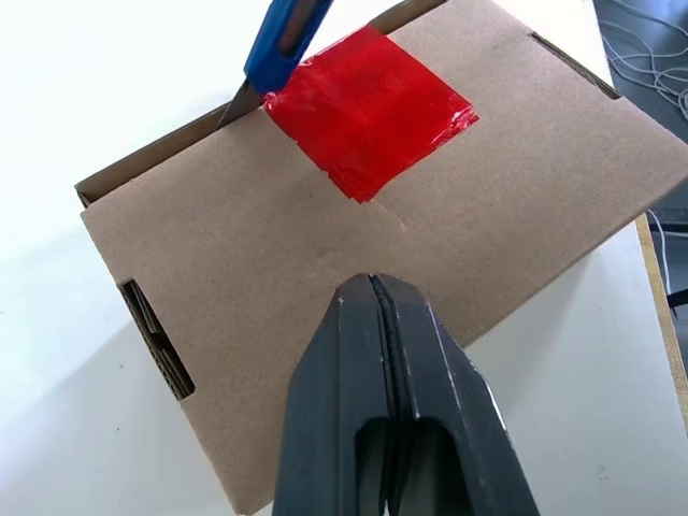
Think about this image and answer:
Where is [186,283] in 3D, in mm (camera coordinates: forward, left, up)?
(112, 41, -6)

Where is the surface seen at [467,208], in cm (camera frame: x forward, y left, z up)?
(11.7, -3.4, 1.4)

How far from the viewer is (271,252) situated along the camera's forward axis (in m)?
0.12

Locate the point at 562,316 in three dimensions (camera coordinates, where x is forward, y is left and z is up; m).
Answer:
(0.170, -0.089, -0.023)

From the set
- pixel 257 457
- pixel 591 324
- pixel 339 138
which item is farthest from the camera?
pixel 591 324

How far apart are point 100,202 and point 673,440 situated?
0.21 metres

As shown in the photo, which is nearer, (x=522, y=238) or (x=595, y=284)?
(x=522, y=238)

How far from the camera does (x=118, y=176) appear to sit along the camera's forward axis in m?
0.13

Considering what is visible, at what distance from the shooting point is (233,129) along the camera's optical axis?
0.14 metres

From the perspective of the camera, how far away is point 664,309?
171 millimetres

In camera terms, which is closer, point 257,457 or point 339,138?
point 257,457

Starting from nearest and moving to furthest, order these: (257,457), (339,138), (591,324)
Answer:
(257,457) < (339,138) < (591,324)

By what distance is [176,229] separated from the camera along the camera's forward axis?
11.9 centimetres

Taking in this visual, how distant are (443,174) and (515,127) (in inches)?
1.13

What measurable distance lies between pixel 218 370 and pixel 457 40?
0.13m

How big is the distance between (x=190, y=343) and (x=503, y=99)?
0.12 meters

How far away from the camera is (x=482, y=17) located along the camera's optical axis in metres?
0.15

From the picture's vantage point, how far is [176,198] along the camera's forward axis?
0.12m

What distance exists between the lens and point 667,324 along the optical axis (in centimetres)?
16.8

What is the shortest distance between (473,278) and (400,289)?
28 millimetres

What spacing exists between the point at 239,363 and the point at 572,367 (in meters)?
0.13

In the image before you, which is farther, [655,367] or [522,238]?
[655,367]

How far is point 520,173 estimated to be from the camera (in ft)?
0.40
